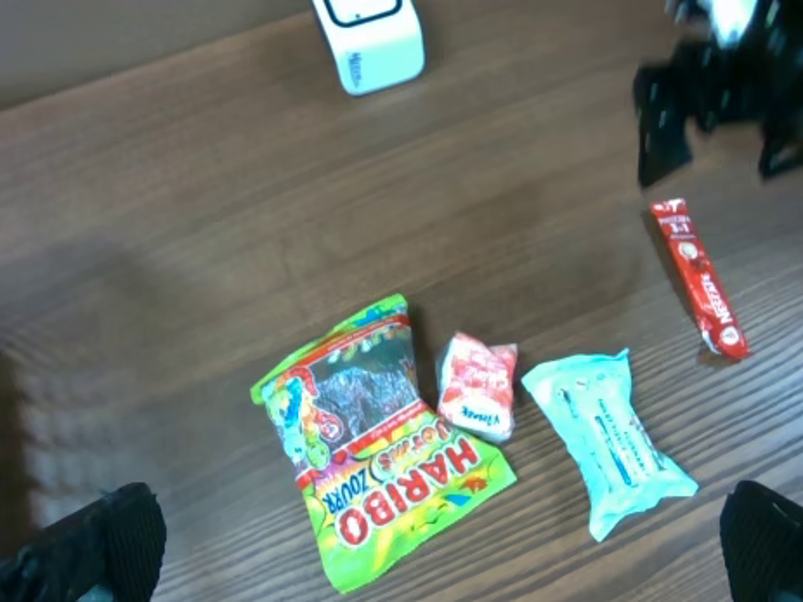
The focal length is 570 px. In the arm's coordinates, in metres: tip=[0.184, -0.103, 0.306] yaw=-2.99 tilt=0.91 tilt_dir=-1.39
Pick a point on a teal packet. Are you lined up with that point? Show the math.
Teal packet: at (580, 384)
Going straight down, the gripper lands at: (455, 569)
Offset right in the picture ≈ 0.088 m
Offset up in the picture ≈ 0.122 m
Picture right, in the arm's axes = (cos(yaw), sin(yaw)) = (cos(-2.99), sin(-2.99)) = (-0.989, -0.151)
Picture up, in the arm's axes = (-sin(yaw), cos(yaw)) = (0.151, -0.989)
Move = offset right × picture right + offset up × picture up = 0.088 × (-0.989, -0.151) + 0.122 × (0.151, -0.989) = (-0.069, -0.134) m
New position = tip + move = (0.184, -0.103) + (-0.069, -0.134) = (0.115, -0.237) m
Distance to move = √((-0.069)² + (-0.134)²) = 0.151 m
Lined up (within 0.02 m)? 0.151 ≥ 0.02, so no
